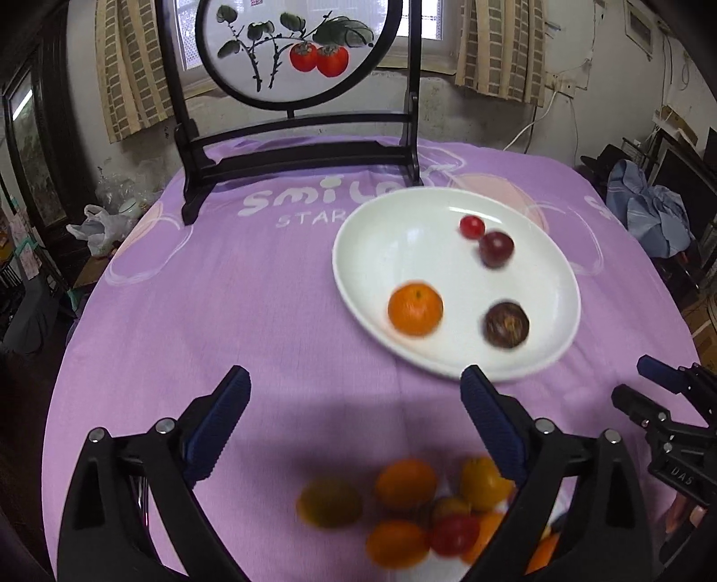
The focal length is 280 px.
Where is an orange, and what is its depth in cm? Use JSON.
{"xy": [414, 304], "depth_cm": 20.3}
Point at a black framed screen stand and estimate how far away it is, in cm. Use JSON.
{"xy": [327, 59], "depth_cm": 24.2}
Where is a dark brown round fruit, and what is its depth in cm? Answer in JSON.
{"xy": [506, 324], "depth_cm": 19.8}
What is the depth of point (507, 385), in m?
0.19
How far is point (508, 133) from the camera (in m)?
0.85
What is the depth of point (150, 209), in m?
0.37
